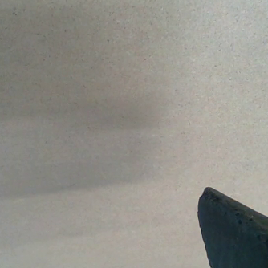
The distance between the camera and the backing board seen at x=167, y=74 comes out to 16.0 centimetres.
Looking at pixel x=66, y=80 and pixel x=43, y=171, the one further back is pixel x=43, y=171.
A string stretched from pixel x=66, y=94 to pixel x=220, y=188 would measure 12.0 centimetres.
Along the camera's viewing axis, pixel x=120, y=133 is 17.9 centimetres out.
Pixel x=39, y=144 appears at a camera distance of 17.5 centimetres.
